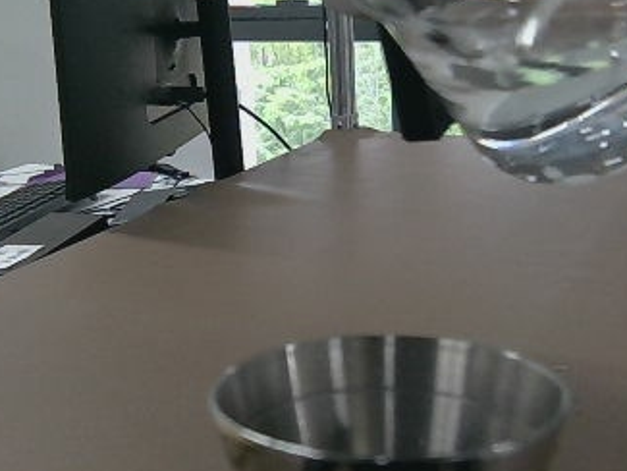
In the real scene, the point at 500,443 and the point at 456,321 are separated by 0.555 metres, point to point.
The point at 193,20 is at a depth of 1.257 metres.
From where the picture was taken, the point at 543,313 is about 0.685 metres away.
